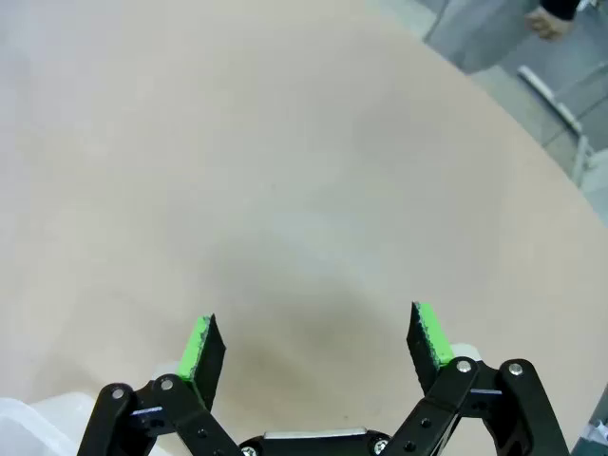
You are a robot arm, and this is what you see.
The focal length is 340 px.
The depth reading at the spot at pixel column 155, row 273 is two hundred thirty-six millimetres.
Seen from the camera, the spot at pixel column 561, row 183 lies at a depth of three hundred millimetres.
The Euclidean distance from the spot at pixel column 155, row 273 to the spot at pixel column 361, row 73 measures two hundred thirty-eight millimetres.
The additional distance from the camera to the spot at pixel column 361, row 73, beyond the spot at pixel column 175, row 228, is thirty-seven millimetres.
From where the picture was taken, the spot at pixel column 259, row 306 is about two hundred forty-four millimetres away.
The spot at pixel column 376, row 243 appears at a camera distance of two hundred sixty-two millimetres.
